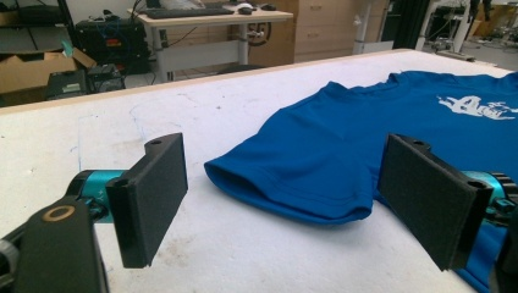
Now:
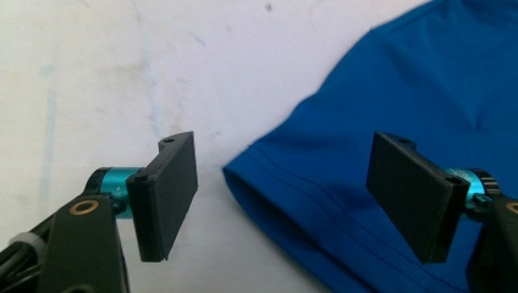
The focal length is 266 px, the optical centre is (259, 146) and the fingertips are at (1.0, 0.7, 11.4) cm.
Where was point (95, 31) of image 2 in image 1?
[106, 127]
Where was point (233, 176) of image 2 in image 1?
[215, 168]
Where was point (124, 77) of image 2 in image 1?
[129, 146]
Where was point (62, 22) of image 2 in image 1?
[82, 126]
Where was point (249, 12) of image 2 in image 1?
[207, 110]
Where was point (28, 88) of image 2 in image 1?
[61, 158]
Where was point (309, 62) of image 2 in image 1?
[248, 127]
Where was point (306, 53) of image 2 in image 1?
[244, 123]
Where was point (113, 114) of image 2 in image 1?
[124, 163]
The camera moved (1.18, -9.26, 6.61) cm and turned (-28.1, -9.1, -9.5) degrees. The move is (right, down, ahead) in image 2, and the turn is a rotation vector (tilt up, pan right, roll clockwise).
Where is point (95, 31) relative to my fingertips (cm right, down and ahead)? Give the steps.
In image 1: (106, 127)
Lens distortion: small
Without the rotation = (106, 127) rotated by (28.1, 9.1, 9.5) degrees = (152, -40)
Parallax in y = -40 - 31 = -71 px
Pixels from centre = -40 - 146 = -186 px
Depth = (focal length × move down - pixels from centre × move ahead) / parallax = (266 × (-9.26) - (-186) × 6.61) / (-71) = (-2463.16 - (-1229.46)) / (-71) = -1233.7 / (-71) = 17.4 cm
Right of the camera = (x - centre x) × depth / focal length = (95 - 259) × 17.4 / 266 = -10.7 cm
Down from the camera = (y - centre y) × depth / focal length = (31 - 146) × 17.4 / 266 = -7.5 cm
From the fingertips = (right, down, depth) - fingertips = (-10.7, -7.5, 17.4) - (1.0, 0.7, 11.4) = (-11.7, -8.2, 6.0) cm
Would closing now pinch that exact spot? no
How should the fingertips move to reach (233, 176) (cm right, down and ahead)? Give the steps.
In image 1: (215, 168)
Lens distortion: small
Without the rotation = (215, 168) rotated by (28.1, 9.1, 9.5) degrees = (265, 27)
Parallax in y = 27 - 176 = -149 px
Pixels from centre = 27 - 146 = -119 px
Depth = (focal length × move down - pixels from centre × move ahead) / parallax = (266 × (-9.26) - (-119) × 6.61) / (-149) = (-2463.16 - (-786.59)) / (-149) = -1676.57 / (-149) = 11.3 cm
Right of the camera = (x - centre x) × depth / focal length = (233 - 259) × 11.3 / 266 = -1.1 cm
Down from the camera = (y - centre y) × depth / focal length = (176 - 146) × 11.3 / 266 = 1.3 cm
From the fingertips = (right, down, depth) - fingertips = (-1.1, 1.3, 11.3) - (1.0, 0.7, 11.4) = (-2.1, 0.6, -0.1) cm
Would closing now pinch that exact spot? maybe
